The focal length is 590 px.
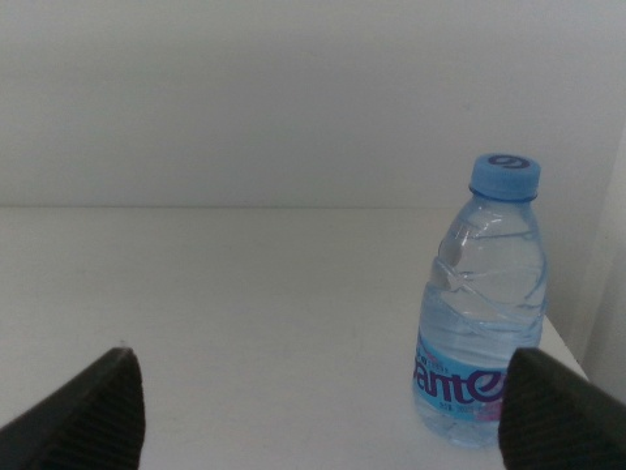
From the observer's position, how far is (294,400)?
1.211 feet

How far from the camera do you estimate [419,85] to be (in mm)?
586

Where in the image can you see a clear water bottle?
(481, 307)

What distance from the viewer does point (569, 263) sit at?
67.8 cm

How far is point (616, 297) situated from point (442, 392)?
0.37m

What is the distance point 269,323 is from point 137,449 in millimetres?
332

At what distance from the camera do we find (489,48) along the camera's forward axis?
22.48 inches

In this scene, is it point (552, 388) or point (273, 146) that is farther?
point (273, 146)

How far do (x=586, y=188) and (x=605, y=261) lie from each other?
0.08 metres

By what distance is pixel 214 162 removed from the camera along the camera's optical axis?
62.1cm

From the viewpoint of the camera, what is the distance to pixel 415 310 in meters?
0.47

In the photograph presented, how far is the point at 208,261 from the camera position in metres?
0.53

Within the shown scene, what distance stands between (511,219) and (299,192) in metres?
0.37

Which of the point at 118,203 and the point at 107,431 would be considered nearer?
the point at 107,431

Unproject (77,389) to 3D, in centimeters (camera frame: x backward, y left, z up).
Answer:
(-9.4, 3.8, -2.5)

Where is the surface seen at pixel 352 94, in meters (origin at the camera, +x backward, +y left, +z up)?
(-0.590, -0.040, 0.140)

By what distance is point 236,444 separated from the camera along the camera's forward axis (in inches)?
13.19

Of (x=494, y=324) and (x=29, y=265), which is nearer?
(x=494, y=324)
